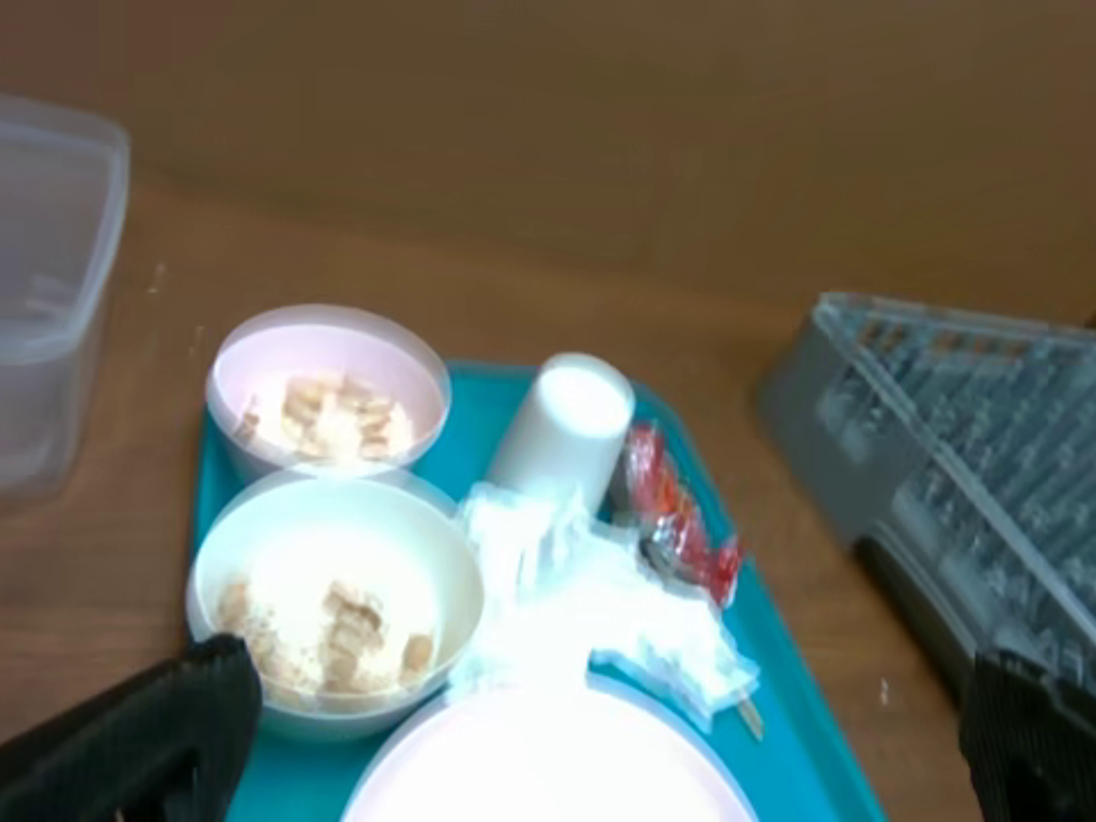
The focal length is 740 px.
The length of the white cup is about 85 mm.
To grasp the white cup, the gripper must open about 59 mm.
Relative to the camera, the white cup sits at a depth of 396 mm.
The estimated depth of the small bowl located at column 377, row 521 from the camera is 354 mm.
